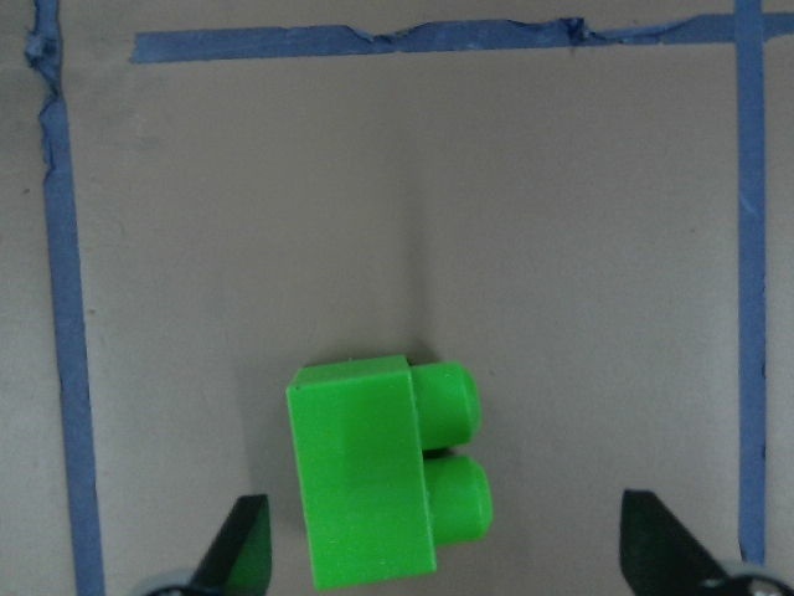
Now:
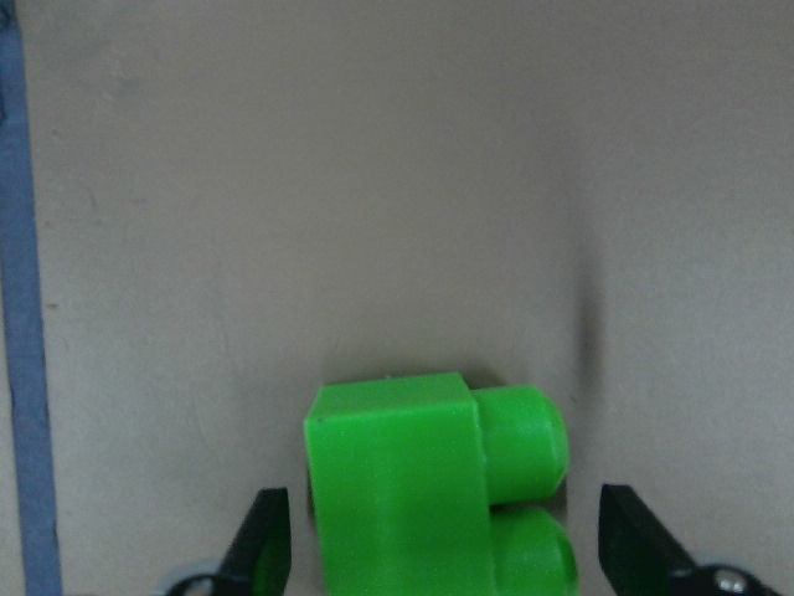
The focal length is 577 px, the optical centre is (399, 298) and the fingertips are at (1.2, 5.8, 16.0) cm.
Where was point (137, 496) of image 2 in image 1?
[159, 457]
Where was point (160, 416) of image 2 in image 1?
[176, 394]
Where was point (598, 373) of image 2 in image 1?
[509, 352]
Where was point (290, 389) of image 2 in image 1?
[276, 370]
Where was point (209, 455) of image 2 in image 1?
[214, 423]
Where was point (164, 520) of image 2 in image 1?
[180, 476]
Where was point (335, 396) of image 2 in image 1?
[310, 373]
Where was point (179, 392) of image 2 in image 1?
[190, 375]
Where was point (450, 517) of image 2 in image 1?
[393, 457]
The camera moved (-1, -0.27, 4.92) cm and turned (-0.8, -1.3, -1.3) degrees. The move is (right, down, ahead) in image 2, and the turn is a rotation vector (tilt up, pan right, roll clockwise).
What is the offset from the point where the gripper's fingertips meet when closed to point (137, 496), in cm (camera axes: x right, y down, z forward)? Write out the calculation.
In image 1: (159, 457)
Lens distortion: small
Without the rotation = (159, 457) rotated by (0.8, 1.3, 1.3) degrees = (172, 442)
Parallax in y = 442 − 496 = -54 px
Pixels from centre = 442 − 298 = 144 px
Depth = (focal length × move down − pixels from centre × move ahead) / parallax = (577 × (-0.27) − 144 × 4.92) / (-54) = (-155.79 − 708.48) / (-54) = -864.27 / (-54) = 16.0 cm
Right of the camera = (x − centre x) × depth / focal length = (137 − 399) × 16.0 / 577 = -7.3 cm
Down from the camera = (y − centre y) × depth / focal length = (496 − 298) × 16.0 / 577 = 5.5 cm
Offset = (right, down, depth) − fingertips = (-7.3, 5.5, 16.0) − (1.2, 5.8, 16.0) = (-8.5, -0.3, 0.0) cm
Would the fingertips close on that exact spot? no
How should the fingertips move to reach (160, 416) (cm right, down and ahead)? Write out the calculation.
In image 1: (176, 394)
Lens distortion: small
Without the rotation = (176, 394) rotated by (0.8, 1.3, 1.3) degrees = (189, 380)
Parallax in y = 380 − 416 = -36 px
Pixels from centre = 380 − 298 = 82 px
Depth = (focal length × move down − pixels from centre × move ahead) / parallax = (577 × (-0.27) − 82 × 4.92) / (-36) = (-155.79 − 403.44) / (-36) = -559.23 / (-36) = 15.5 cm
Right of the camera = (x − centre x) × depth / focal length = (160 − 399) × 15.5 / 577 = -6.4 cm
Down from the camera = (y − centre y) × depth / focal length = (416 − 298) × 15.5 / 577 = 3.2 cm
Offset = (right, down, depth) − fingertips = (-6.4, 3.2, 15.5) − (1.2, 5.8, 16.0) = (-7.6, -2.6, -0.5) cm
Would the fingertips close on that exact spot? no
